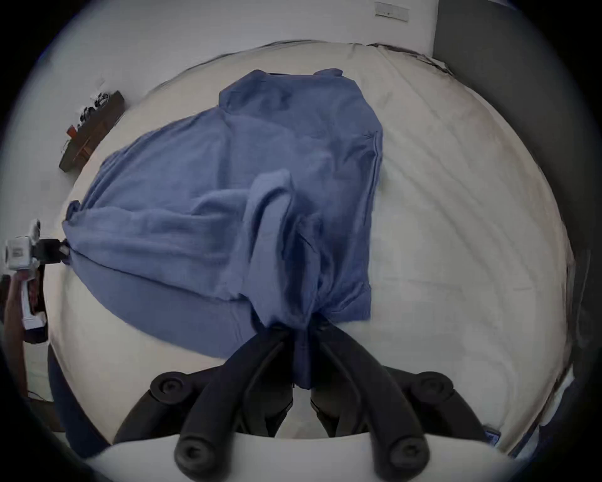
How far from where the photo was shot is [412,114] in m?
0.17

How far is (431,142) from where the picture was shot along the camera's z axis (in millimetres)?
150

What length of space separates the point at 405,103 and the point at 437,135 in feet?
0.26

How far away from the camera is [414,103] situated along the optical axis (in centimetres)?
18.4

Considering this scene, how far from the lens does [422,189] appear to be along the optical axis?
13.0 centimetres

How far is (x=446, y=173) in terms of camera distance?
133 millimetres

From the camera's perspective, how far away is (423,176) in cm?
13.4

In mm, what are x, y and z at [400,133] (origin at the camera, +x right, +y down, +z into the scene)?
(112, -122, 157)

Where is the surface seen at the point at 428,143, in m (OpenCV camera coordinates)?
(0.145, -0.112, 0.149)

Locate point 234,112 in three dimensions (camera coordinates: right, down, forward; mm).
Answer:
(-87, -169, 183)

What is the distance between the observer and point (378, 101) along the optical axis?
184mm

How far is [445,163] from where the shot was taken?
0.451ft

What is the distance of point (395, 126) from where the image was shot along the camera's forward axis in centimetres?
16.2
